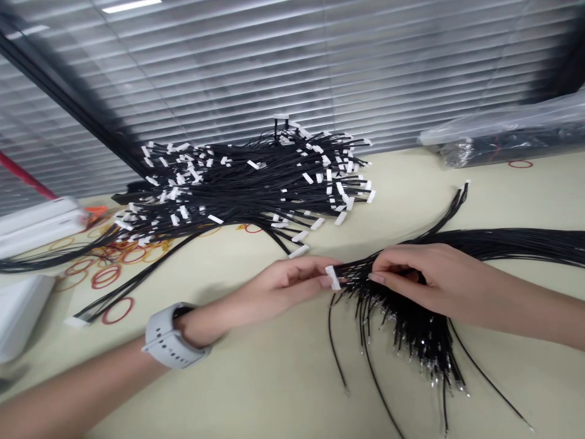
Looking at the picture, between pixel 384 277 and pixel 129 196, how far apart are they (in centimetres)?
61.5

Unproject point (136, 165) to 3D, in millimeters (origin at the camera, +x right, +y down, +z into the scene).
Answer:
(-412, -189, 546)

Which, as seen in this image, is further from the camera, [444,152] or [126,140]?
[126,140]

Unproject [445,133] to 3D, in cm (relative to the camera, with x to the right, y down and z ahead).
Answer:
(30.5, -22.7, 35.4)

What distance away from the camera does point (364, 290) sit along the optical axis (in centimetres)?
20.1

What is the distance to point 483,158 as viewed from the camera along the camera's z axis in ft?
1.088

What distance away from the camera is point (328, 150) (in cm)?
41.4

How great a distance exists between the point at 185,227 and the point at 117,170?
0.458 metres

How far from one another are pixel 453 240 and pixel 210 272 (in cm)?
31.7

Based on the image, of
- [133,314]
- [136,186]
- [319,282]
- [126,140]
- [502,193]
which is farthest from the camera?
[136,186]

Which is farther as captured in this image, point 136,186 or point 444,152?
point 136,186

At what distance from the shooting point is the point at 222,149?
43.4cm

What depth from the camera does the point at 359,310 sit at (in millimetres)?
187

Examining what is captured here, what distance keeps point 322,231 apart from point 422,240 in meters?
0.134

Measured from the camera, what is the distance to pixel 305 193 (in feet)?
1.163

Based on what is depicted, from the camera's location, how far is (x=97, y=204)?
0.579 metres

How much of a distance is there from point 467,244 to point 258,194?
0.330 meters

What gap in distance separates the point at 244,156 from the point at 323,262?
13.82 inches

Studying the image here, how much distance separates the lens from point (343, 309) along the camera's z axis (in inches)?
7.68

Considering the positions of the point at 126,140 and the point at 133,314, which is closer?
the point at 133,314

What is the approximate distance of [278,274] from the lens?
0.609ft

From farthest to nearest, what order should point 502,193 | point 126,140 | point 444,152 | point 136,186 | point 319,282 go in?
point 136,186, point 126,140, point 444,152, point 502,193, point 319,282

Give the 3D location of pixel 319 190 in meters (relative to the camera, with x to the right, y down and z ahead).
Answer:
(0.052, -0.070, 0.346)
